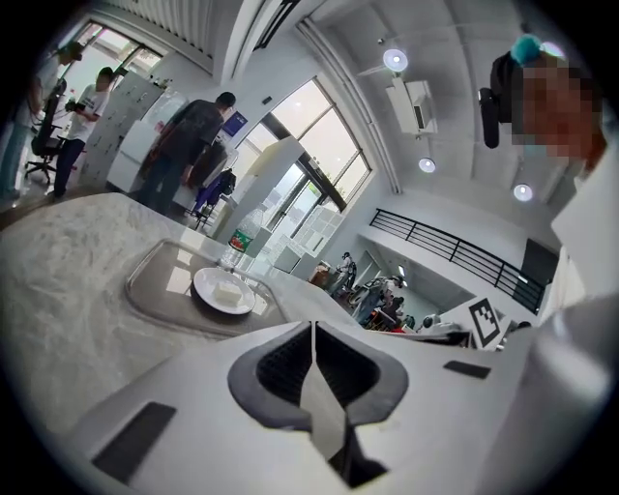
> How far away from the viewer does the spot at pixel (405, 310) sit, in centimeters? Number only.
469.6
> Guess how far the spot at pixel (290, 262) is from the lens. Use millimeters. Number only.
3157
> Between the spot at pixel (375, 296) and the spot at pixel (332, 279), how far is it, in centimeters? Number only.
209.4
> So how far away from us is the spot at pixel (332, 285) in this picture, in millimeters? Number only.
4331
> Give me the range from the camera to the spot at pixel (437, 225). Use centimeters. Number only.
365.3
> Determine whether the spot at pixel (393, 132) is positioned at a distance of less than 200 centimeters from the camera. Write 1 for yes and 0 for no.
0
